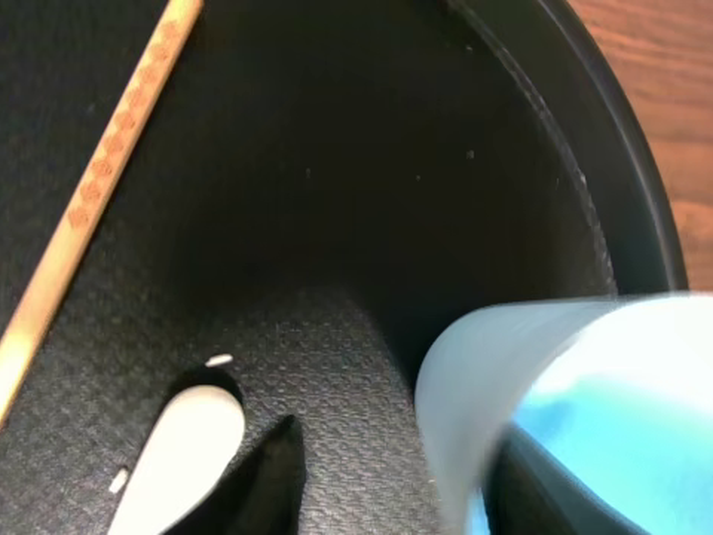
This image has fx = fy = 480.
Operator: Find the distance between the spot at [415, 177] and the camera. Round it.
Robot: I'd estimate 16 centimetres.
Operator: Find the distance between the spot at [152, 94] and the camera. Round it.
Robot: I'd estimate 14 centimetres.
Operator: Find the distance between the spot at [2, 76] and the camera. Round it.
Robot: I'd estimate 13 centimetres.
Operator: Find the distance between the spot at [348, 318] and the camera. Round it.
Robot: I'd estimate 15 centimetres.
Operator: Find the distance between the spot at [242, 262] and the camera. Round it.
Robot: I'd estimate 14 centimetres.
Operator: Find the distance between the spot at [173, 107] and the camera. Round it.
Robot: I'd estimate 14 centimetres.
